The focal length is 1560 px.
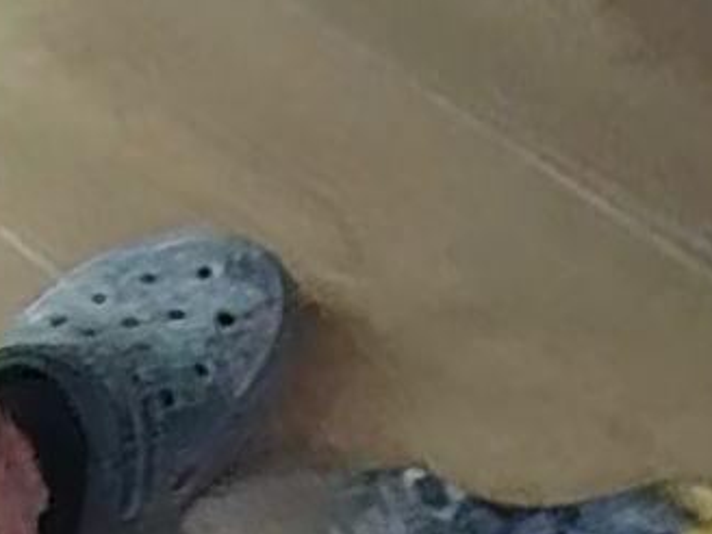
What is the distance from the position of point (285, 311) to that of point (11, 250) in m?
0.13

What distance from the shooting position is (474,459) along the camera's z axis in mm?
641

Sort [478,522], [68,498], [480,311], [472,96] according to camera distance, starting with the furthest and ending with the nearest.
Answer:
1. [472,96]
2. [480,311]
3. [478,522]
4. [68,498]

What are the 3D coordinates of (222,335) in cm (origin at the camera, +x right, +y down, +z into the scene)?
(-5.1, 2.6, 59.9)

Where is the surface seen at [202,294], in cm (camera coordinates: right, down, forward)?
(-6.0, 1.1, 60.7)

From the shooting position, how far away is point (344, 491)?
0.59 m

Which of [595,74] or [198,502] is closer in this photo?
[198,502]

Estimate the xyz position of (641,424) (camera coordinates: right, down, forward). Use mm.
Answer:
(117, 65, 660)

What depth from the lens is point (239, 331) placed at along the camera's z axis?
60.1 centimetres

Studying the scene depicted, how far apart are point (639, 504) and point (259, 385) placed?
15.4 cm

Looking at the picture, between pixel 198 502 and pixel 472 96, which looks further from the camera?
pixel 472 96

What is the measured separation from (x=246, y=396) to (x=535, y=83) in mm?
267

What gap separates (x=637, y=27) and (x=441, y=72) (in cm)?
10.1

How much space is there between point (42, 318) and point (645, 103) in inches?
13.66

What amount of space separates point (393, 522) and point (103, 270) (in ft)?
0.50

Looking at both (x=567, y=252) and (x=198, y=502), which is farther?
(x=567, y=252)

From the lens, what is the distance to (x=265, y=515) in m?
0.58

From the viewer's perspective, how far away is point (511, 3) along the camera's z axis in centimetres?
76.5

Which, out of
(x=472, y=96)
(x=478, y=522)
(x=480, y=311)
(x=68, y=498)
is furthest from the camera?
(x=472, y=96)

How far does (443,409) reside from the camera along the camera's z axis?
0.65 meters

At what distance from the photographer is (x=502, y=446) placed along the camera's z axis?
64.7cm

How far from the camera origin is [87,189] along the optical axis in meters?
0.69

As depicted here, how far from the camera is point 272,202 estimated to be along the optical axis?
720 millimetres
